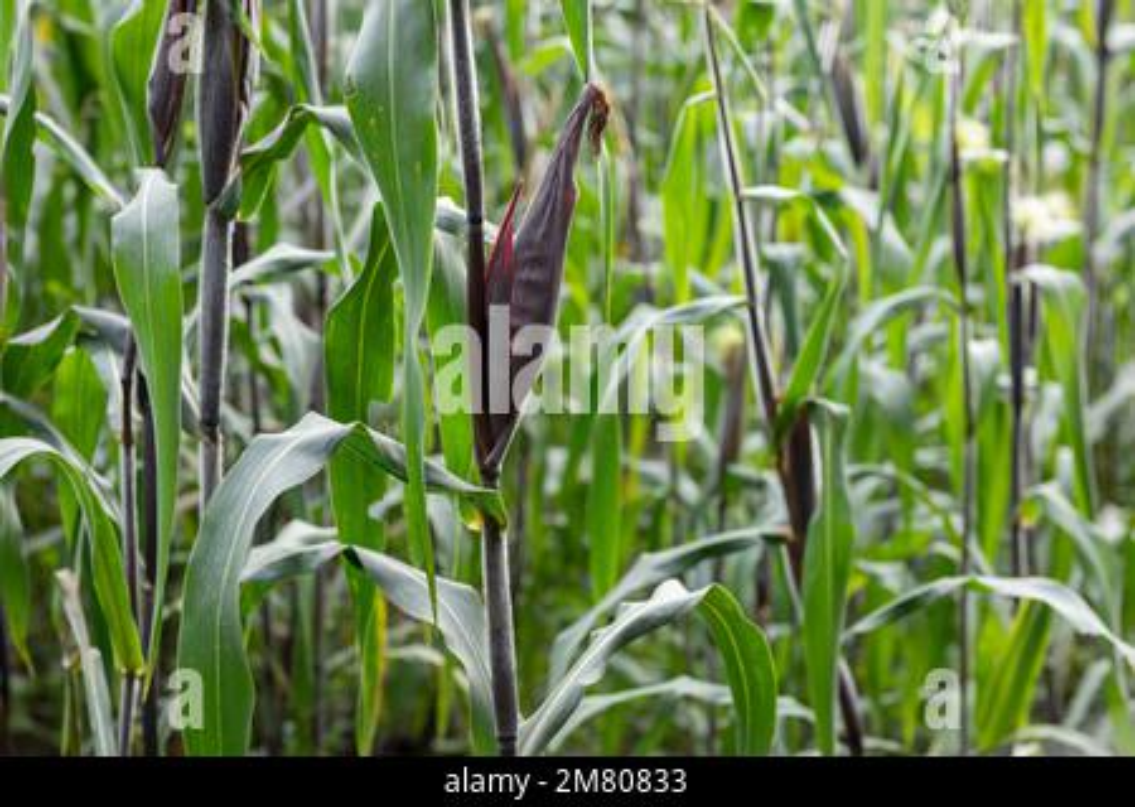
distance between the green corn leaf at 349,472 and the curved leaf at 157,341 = 0.2 metres
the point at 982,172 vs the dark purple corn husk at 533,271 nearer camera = the dark purple corn husk at 533,271
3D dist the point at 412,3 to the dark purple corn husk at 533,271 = 0.2 metres
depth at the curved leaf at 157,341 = 1.5 metres
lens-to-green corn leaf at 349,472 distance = 1.6 metres
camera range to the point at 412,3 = 1.4 metres
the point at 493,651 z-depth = 1.6 metres
